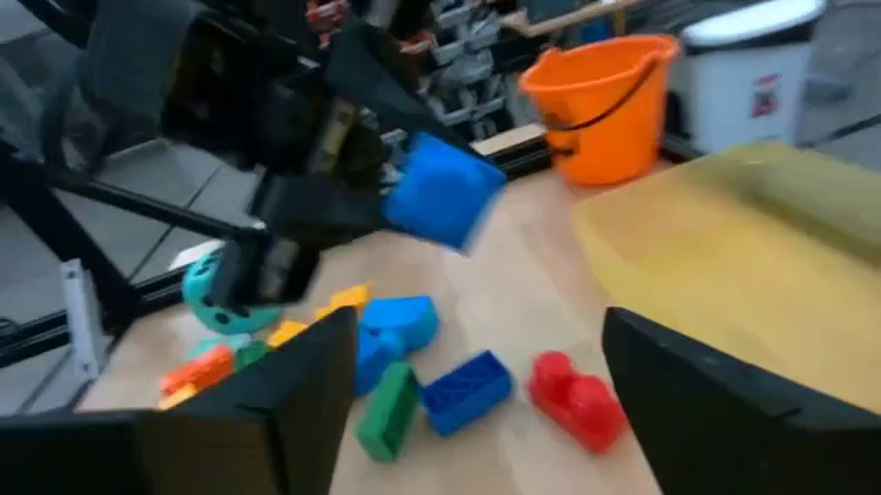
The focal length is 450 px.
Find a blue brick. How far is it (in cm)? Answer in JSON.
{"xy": [465, 392], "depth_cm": 30.9}
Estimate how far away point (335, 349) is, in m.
0.085
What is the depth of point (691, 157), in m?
0.481
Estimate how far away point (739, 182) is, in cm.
39.2
